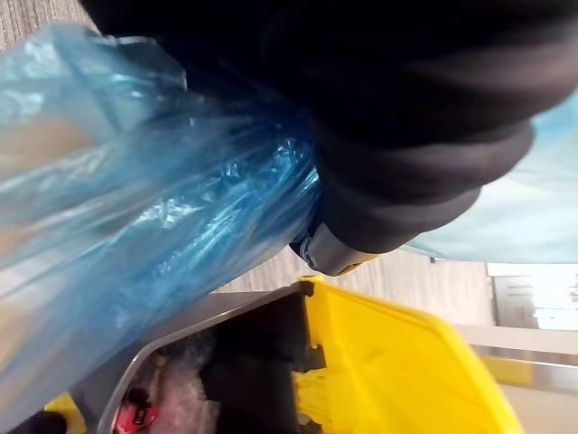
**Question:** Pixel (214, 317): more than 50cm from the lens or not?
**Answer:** No

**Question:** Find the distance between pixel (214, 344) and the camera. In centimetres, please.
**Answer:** Estimated at 54.0cm.

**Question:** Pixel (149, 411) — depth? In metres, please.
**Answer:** Close to 0.476m.

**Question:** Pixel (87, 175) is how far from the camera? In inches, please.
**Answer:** The depth is 3.5in.

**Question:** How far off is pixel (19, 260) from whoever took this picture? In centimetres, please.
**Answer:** That's 8.2cm.

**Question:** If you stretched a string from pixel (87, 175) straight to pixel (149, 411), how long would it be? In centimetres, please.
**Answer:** Approximately 54.9cm.

